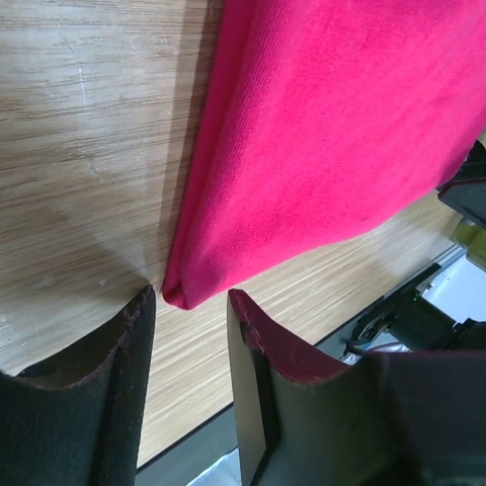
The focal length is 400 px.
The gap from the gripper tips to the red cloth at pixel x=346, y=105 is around 9cm.
